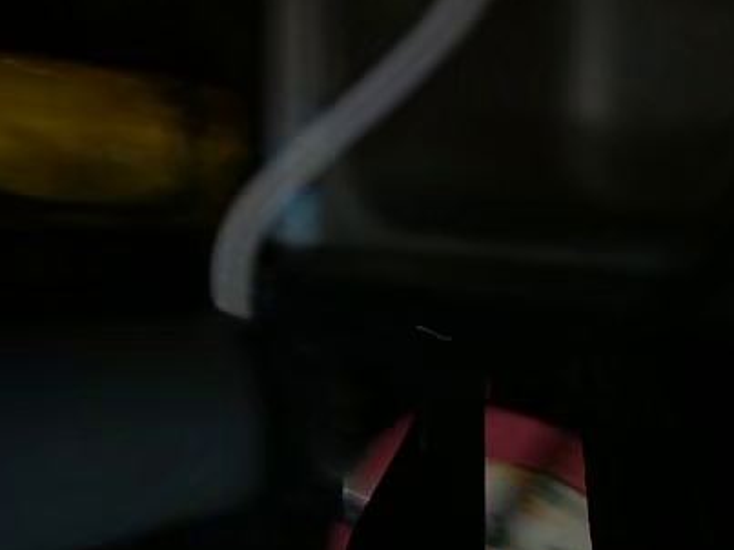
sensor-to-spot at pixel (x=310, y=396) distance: 351 mm
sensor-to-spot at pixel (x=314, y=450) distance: 348 mm
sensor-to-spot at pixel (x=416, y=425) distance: 89 mm
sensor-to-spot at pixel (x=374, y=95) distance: 378 mm
